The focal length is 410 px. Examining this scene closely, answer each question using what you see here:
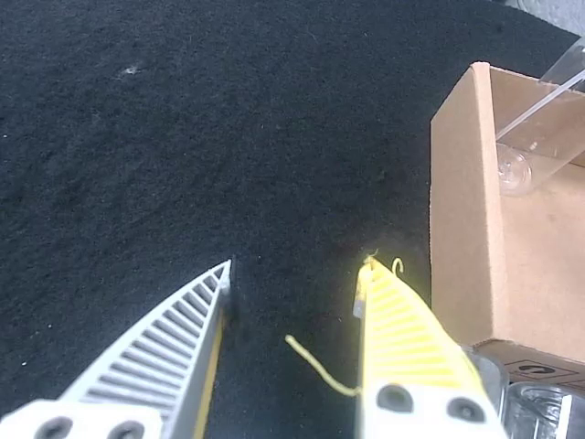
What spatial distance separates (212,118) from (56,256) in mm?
117

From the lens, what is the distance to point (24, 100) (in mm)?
238

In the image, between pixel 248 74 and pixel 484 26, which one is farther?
pixel 484 26

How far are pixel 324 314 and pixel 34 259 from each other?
138mm

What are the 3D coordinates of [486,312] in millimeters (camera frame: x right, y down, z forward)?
(77, 37, 158)

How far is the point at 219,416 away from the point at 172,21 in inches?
10.10

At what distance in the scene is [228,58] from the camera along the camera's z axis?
0.938ft

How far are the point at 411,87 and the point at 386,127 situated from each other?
0.048 m

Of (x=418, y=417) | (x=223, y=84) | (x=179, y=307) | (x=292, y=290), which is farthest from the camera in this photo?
(x=223, y=84)

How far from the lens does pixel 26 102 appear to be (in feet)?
0.779

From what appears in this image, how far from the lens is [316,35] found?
31.4 cm

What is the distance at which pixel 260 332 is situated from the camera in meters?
0.193

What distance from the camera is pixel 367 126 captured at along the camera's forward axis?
0.272m

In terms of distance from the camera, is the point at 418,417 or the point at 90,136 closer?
the point at 418,417

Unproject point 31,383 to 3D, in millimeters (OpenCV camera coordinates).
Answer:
(-101, 68, 167)

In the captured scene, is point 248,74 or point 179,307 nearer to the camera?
point 179,307

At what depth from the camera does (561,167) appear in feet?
0.909

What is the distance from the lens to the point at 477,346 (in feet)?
0.522

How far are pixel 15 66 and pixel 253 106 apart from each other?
0.144 m

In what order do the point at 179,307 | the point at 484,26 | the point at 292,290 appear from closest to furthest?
the point at 179,307 < the point at 292,290 < the point at 484,26

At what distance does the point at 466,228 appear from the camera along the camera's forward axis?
0.192 metres

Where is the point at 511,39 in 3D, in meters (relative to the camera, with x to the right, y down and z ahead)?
(0.190, -0.146, 0.349)

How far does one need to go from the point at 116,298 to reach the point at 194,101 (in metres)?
0.131
